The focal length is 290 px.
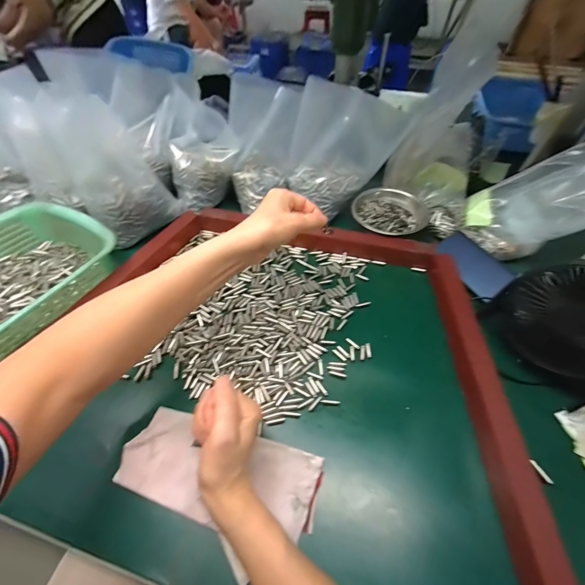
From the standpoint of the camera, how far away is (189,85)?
468mm

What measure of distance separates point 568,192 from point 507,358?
257 millimetres

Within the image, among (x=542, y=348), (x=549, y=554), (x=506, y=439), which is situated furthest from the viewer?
(x=542, y=348)

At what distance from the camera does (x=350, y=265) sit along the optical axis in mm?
480

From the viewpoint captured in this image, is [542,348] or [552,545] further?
[542,348]

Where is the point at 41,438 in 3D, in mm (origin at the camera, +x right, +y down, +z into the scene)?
(-190, 110, 218)

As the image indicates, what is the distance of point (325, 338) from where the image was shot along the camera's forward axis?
1.297ft

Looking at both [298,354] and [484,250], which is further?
[484,250]

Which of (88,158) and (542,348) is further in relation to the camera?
(88,158)

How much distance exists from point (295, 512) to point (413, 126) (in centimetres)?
54.8

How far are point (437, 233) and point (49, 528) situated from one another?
622 millimetres

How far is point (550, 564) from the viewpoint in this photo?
0.221 meters

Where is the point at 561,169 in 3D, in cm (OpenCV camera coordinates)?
(38.9, -17.8, 41.7)

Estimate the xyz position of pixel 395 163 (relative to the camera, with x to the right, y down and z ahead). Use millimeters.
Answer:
(186, -232, 518)

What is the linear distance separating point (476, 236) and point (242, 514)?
502 millimetres

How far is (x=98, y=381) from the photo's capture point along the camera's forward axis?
0.245 m

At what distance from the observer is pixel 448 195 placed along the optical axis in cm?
52.0

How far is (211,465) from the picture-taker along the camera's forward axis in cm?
22.2

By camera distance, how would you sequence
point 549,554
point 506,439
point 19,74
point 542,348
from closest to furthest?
point 549,554 → point 506,439 → point 542,348 → point 19,74

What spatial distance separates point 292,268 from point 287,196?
0.542 feet

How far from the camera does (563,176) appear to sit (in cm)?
41.7

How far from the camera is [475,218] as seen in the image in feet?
1.577

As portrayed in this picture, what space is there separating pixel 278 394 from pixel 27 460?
222mm
